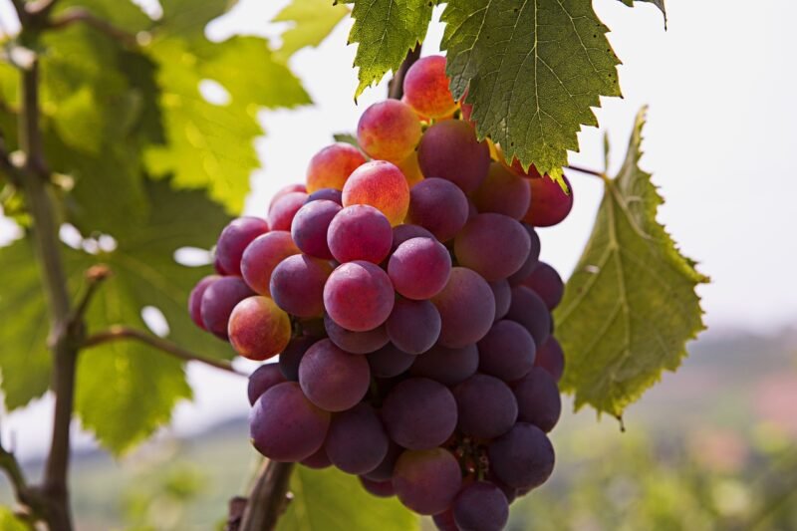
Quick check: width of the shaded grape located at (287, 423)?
0.8 inches

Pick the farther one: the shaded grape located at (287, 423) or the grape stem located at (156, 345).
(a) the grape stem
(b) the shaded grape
a

